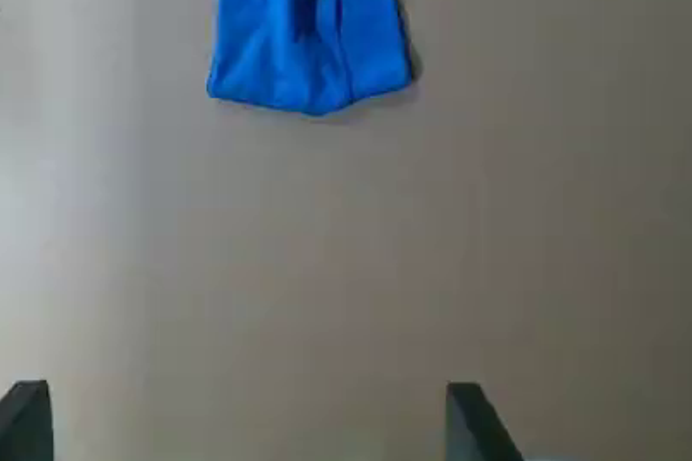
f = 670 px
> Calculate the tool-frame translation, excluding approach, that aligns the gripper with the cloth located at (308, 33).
Right by 2.2 centimetres, up by 10.8 centimetres.
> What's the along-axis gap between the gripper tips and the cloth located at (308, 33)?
39.0 centimetres.
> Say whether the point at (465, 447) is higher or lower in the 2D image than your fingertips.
Lower.
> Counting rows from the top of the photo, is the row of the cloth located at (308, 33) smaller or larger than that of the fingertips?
Smaller.
